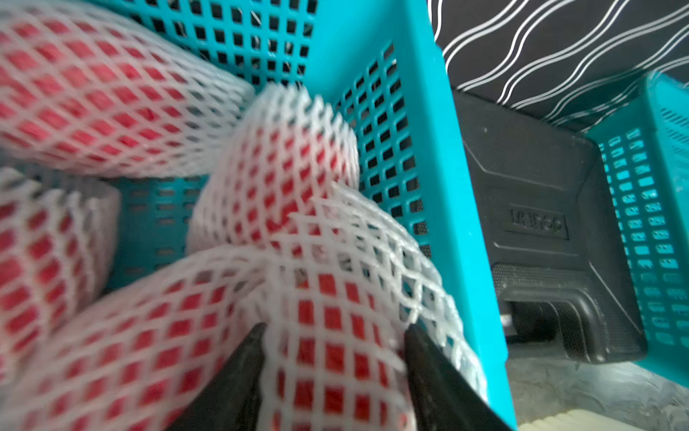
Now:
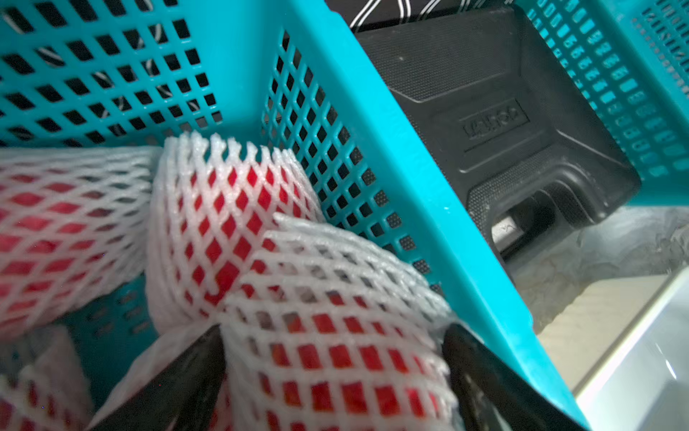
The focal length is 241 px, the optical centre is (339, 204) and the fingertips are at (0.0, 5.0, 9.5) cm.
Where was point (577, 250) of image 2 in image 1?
[573, 372]
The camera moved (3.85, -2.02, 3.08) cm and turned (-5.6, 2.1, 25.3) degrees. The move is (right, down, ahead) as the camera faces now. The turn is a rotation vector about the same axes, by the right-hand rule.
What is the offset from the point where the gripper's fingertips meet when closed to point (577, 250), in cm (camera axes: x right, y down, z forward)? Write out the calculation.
Same point in image 1: (573, 372)
Lens distortion: small, but non-square pixels can throw off triangulation
Depth ≈ 23.4 cm
Right of the camera ≈ 23.2 cm
Down from the camera ≈ 4.2 cm
Offset = (right, down, depth) − fingertips = (23.2, 4.2, 23.4) − (0.0, 5.0, 9.5) = (23.2, -0.8, 13.9) cm
Between the fingers? no
